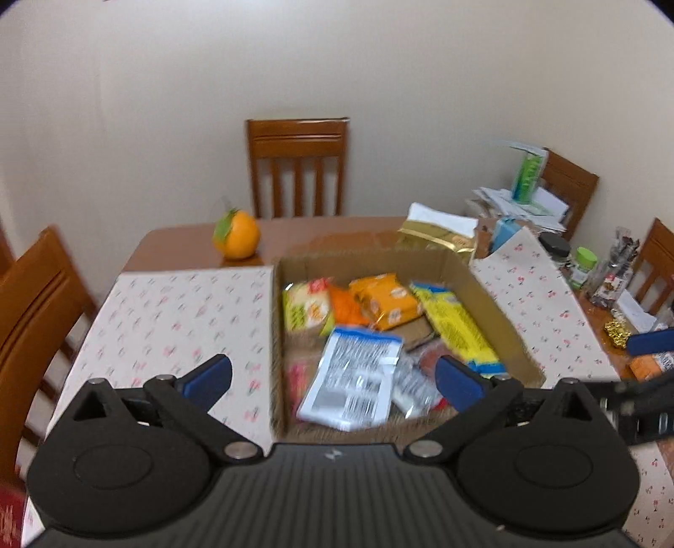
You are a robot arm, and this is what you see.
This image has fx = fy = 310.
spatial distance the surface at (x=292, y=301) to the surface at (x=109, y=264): 1.452 meters.
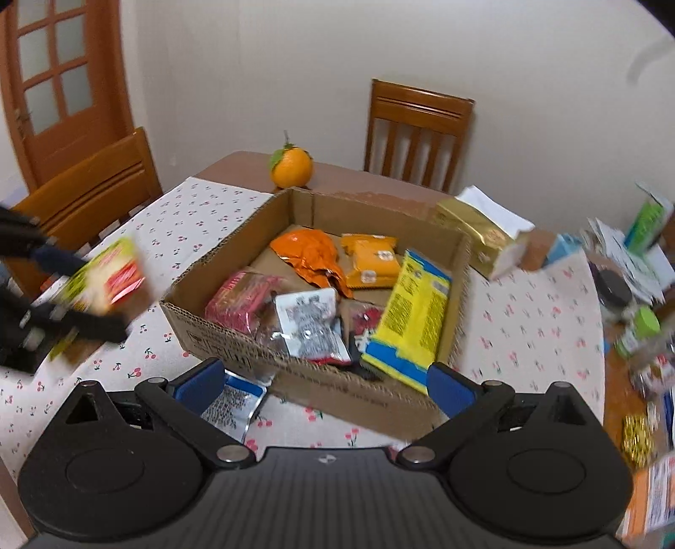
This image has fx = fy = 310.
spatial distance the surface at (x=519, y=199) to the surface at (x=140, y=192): 1.288 meters.
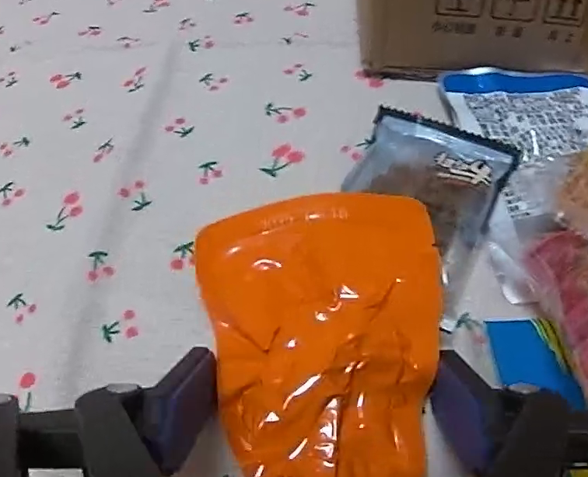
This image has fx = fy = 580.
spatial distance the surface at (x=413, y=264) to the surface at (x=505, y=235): 0.055 meters.
